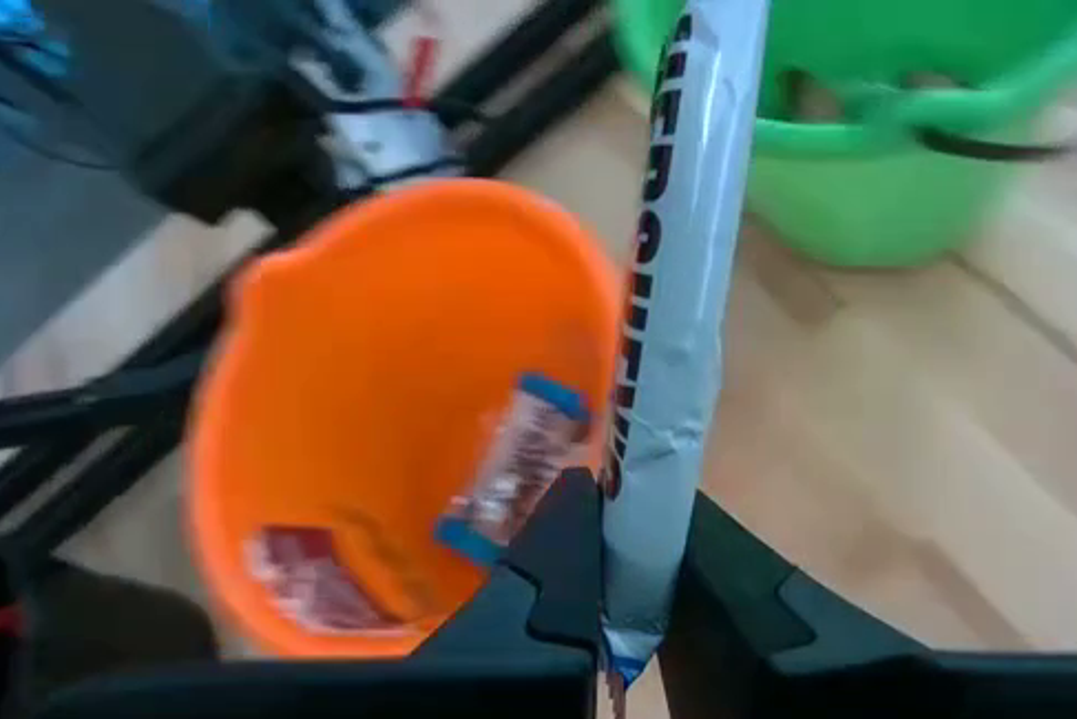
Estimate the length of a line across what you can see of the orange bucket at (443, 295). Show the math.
Actual size ≈ 16.6 cm
Edges: (228, 608), (535, 194)
Size in pixels = √((535 - 228)² + (608 - 194)²) = 515 px
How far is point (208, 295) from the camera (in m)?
0.464
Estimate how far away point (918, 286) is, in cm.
31.8
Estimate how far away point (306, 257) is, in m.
0.259
